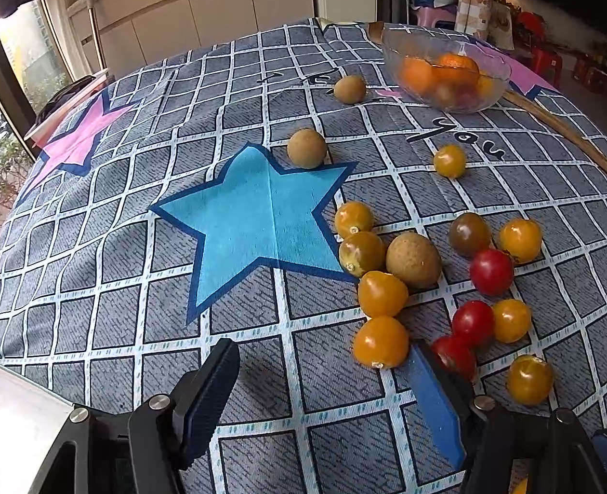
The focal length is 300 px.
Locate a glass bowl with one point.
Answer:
(445, 70)

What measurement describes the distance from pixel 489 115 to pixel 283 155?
0.198 m

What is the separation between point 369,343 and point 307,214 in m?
0.085

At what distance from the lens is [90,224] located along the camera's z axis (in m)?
0.191

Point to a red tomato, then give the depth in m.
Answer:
(454, 355), 0.099 m

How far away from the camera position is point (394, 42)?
8.85 inches

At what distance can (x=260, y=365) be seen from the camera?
4.83 inches

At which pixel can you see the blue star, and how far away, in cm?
[259,220], 16.9 cm

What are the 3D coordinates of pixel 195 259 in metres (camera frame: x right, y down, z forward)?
(-0.060, 0.007, 0.158)

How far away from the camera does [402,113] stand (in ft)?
0.736

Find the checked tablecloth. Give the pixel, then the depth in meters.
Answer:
(124, 273), 0.159 meters

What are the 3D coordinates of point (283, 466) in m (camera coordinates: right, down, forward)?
(-0.009, 0.087, 0.095)

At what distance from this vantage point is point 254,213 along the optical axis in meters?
0.172

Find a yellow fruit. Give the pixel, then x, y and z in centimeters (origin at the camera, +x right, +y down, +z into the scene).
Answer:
(379, 342), at (2.9, 3.6, 10.6)

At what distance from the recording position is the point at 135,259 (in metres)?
0.163

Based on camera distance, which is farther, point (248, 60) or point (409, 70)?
point (248, 60)

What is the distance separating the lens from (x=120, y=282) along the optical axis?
15.6 centimetres

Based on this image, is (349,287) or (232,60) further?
(232,60)

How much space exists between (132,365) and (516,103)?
0.403m

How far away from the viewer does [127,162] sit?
0.217 m

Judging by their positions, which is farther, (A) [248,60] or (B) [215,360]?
(A) [248,60]

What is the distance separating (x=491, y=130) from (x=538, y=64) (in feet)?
7.000
